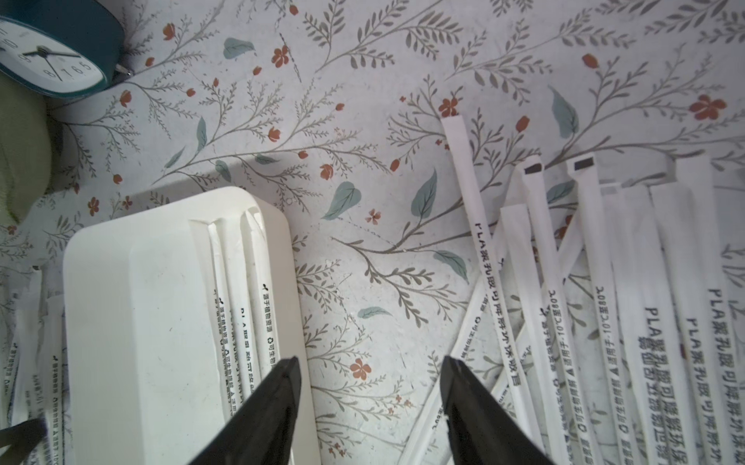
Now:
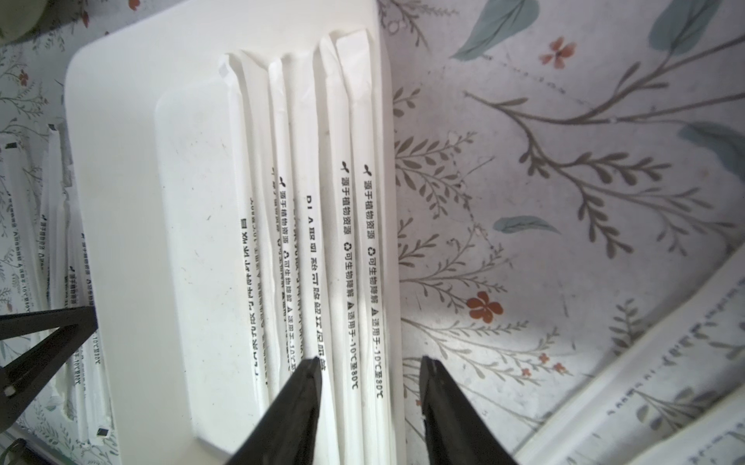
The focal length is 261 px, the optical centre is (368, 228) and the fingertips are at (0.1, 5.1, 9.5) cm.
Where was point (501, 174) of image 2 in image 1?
[357, 283]
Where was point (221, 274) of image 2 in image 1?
[180, 373]
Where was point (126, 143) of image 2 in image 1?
[108, 284]
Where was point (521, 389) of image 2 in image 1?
[390, 423]
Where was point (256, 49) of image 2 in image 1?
[203, 217]
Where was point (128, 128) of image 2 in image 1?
[110, 272]
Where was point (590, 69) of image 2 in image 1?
[389, 225]
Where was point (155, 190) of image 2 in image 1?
[127, 313]
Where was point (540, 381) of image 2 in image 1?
[399, 415]
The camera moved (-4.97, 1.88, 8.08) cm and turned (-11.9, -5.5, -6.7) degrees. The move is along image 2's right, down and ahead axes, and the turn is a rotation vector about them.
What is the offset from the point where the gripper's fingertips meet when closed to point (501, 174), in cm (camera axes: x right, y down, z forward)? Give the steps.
In image 1: (357, 283)
Lens distortion: small
Without the rotation = (357, 283) rotated by (11.9, 5.5, 6.7) degrees = (379, 228)
Disparity in x = 379 − 501 = -122 px
Pixels from centre = 379 − 368 = 11 px
Depth = (focal length × move right − pixels from centre × move ahead) / disparity = (261 × (-4.97) − 11 × 8.08) / (-122) = (-1297.17 − 88.88) / (-122) = -1386.05 / (-122) = 11.4 cm
Right of the camera ≈ 5.8 cm
Down from the camera ≈ -2.2 cm
Offset = (right, down, depth) − fingertips = (5.8, -2.2, 11.4) − (0.1, 5.1, 9.5) = (5.7, -7.3, 1.9) cm
Would closing now pinch that exact spot? no
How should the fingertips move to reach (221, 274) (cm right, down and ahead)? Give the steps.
In image 1: (180, 373)
Lens distortion: small, but non-square pixels can throw off triangulation
Estimated depth ≈ 17.2 cm
Right of the camera ≈ -9.7 cm
Down from the camera ≈ 2.8 cm
Offset = (right, down, depth) − fingertips = (-9.7, 2.8, 17.2) − (0.1, 5.1, 9.5) = (-9.8, -2.3, 7.7) cm
Would closing now pinch that exact spot? no
